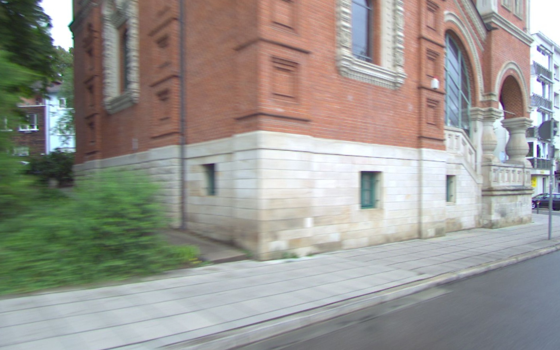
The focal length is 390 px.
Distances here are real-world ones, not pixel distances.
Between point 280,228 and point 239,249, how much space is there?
3.12 feet

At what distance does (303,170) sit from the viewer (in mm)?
8660

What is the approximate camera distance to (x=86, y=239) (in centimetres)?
576

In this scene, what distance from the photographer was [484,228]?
15.0 metres

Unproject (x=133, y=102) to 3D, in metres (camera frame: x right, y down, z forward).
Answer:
(-4.76, -2.27, 12.54)

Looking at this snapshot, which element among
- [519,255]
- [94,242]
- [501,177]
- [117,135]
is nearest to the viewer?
[94,242]

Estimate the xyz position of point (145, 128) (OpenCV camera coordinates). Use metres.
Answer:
(-4.14, -1.38, 11.88)

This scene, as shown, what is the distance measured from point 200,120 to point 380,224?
542 cm

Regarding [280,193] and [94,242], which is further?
[280,193]

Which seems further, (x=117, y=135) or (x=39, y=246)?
(x=117, y=135)

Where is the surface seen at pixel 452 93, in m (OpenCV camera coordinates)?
(6.07, -2.77, 14.62)

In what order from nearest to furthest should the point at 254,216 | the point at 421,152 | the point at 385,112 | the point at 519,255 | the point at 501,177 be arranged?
1. the point at 254,216
2. the point at 519,255
3. the point at 385,112
4. the point at 421,152
5. the point at 501,177

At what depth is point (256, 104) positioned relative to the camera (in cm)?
800

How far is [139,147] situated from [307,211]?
6388 millimetres

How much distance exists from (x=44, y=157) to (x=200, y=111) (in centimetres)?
1321

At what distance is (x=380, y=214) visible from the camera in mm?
10803

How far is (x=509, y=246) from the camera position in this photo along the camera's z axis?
10934 millimetres

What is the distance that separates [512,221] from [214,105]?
13777mm

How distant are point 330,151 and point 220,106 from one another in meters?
2.78

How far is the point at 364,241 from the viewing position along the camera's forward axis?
33.8ft

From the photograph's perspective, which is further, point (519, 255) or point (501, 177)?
point (501, 177)

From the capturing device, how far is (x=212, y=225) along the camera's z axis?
30.5 feet

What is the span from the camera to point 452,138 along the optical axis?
1453 cm
